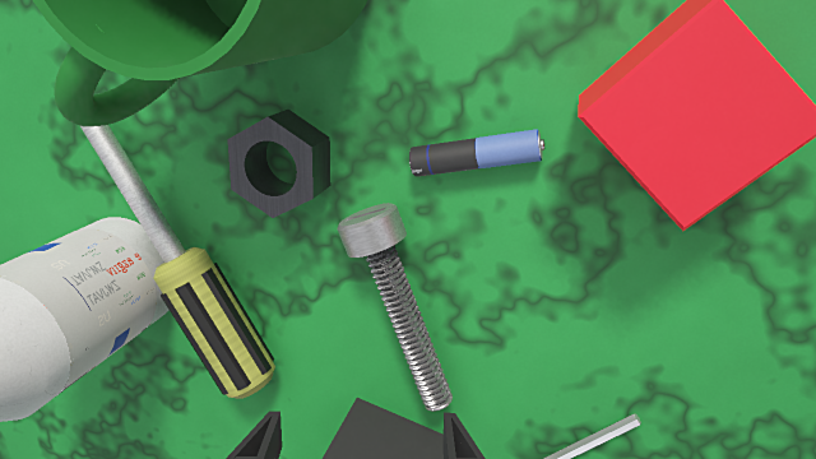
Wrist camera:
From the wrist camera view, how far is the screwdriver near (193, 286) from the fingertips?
Something like 11.6 cm.
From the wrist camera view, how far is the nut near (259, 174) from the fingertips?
Something like 11.2 cm.
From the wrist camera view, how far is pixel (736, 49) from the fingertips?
Something like 13.0 cm.
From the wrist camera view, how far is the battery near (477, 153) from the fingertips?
Something like 9.7 cm.
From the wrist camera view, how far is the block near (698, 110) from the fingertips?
Something like 11.6 cm.
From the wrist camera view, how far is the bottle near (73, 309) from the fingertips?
Something like 12.2 cm.
